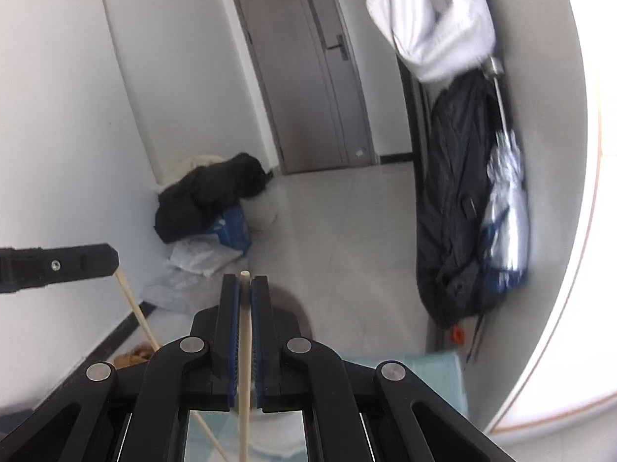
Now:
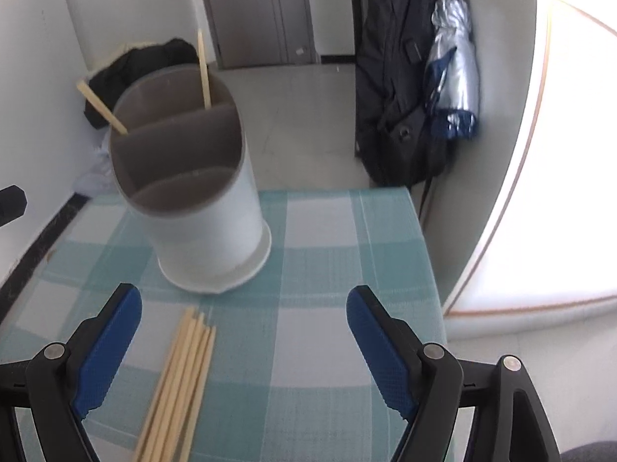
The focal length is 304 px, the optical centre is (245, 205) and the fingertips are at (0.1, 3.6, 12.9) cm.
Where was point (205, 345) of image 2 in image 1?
out of view
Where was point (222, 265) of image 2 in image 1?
[289, 437]
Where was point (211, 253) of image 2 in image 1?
[280, 426]
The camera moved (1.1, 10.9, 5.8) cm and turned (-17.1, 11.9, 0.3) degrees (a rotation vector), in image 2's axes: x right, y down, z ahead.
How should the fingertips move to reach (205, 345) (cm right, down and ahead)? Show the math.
In image 1: out of view, so can't triangulate
Depth ≈ 22.6 cm
Right of the camera ≈ -3.3 cm
Down from the camera ≈ 11.3 cm
Offset = (right, down, depth) - fingertips = (-3.3, 11.3, 22.6) - (0.1, 3.6, 12.9) = (-3.4, 7.7, 9.7) cm
Between the fingers? no
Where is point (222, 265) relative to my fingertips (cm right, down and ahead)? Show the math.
In image 1: (289, 437)
Lens distortion: too large to triangulate
Depth ≈ 24.9 cm
Right of the camera = (x - centre x) · depth / focal length = (222 - 245) · 24.9 / 304 = -1.9 cm
Down from the camera = (y - centre y) · depth / focal length = (265 - 205) · 24.9 / 304 = 4.9 cm
Offset = (right, down, depth) - fingertips = (-1.9, 4.9, 24.9) - (0.1, 3.6, 12.9) = (-2.0, 1.3, 12.0) cm
Between the fingers? no
